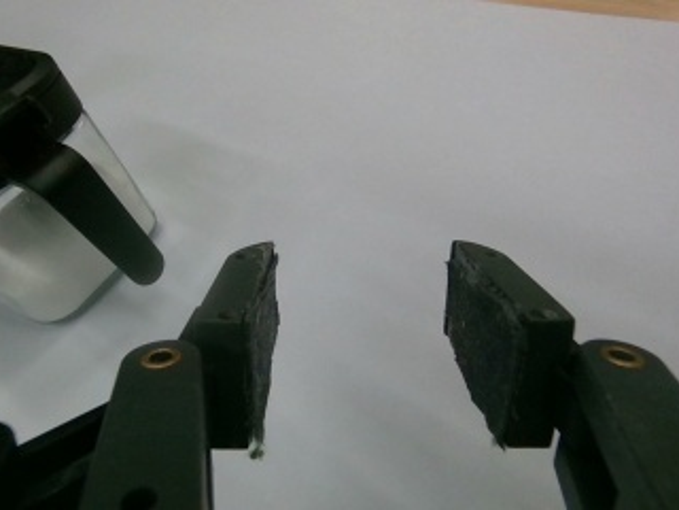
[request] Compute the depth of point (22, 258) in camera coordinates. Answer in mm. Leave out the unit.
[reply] 165
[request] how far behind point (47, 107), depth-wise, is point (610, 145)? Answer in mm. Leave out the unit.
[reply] 58
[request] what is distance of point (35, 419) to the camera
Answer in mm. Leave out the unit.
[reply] 170
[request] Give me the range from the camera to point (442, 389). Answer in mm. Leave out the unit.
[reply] 154
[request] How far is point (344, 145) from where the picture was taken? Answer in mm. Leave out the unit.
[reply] 240
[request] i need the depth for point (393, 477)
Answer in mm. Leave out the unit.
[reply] 140
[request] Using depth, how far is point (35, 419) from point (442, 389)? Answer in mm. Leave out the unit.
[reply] 151
